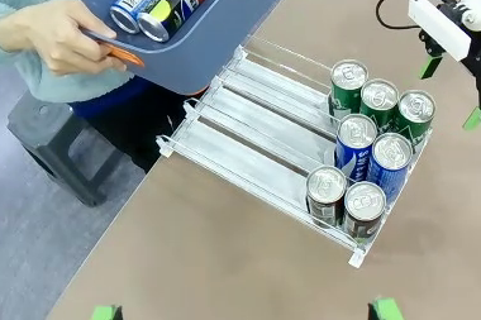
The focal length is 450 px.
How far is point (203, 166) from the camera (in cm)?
74.4
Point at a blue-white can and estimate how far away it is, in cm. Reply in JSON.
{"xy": [393, 152], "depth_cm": 55.4}
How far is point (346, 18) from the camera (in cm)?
82.9
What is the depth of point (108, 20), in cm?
59.2
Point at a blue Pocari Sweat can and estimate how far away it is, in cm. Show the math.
Location: (356, 130)
Edges: (337, 143), (372, 151)
Size in the image = √((372 - 337)² + (151 - 143)²) = 36 px
Real size ≈ 4.6 cm
Depth = focal length · real size / size in the image = 450 · 4.6 / 36 = 57.5 cm
